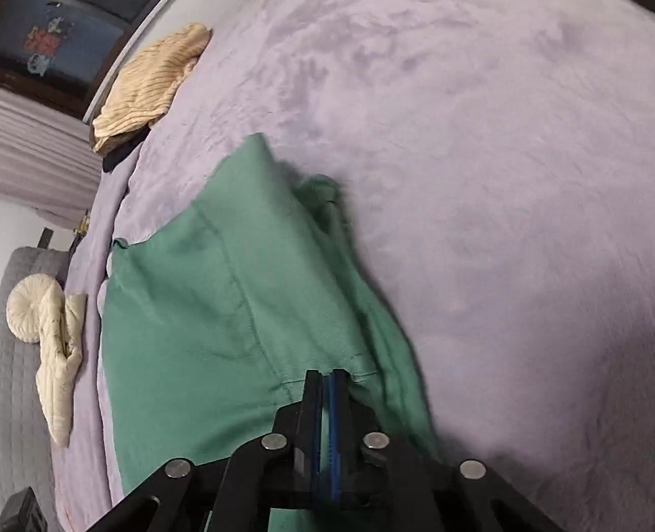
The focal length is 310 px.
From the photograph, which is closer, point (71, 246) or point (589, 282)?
point (589, 282)

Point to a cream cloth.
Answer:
[55,330]

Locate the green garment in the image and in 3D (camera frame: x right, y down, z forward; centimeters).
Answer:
(212, 320), at (-6.4, 2.9, 16.2)

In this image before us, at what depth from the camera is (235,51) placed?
48.5 centimetres

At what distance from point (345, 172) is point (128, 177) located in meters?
0.825

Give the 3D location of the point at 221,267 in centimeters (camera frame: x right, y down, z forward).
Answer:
(-5.9, 0.0, 16.8)

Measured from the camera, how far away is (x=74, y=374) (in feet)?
1.491

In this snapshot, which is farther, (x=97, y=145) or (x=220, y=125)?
(x=97, y=145)

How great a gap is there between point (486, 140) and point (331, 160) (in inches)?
3.68

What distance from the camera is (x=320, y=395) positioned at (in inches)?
3.86

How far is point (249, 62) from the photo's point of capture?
1.282 ft

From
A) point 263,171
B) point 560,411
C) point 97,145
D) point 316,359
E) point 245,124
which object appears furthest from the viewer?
point 97,145

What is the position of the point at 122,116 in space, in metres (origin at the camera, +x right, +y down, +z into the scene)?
(-0.620, -0.481, 0.720)

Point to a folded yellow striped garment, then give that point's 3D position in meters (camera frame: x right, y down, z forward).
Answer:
(151, 84), at (-0.513, -0.559, 0.700)

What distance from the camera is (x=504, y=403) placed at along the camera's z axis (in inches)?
3.10

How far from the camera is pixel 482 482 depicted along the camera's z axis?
5.2 centimetres

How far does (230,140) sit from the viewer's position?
289mm

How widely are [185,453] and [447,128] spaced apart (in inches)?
8.31

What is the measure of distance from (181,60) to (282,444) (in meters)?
1.069

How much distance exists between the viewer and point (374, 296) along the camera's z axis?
12.0 centimetres
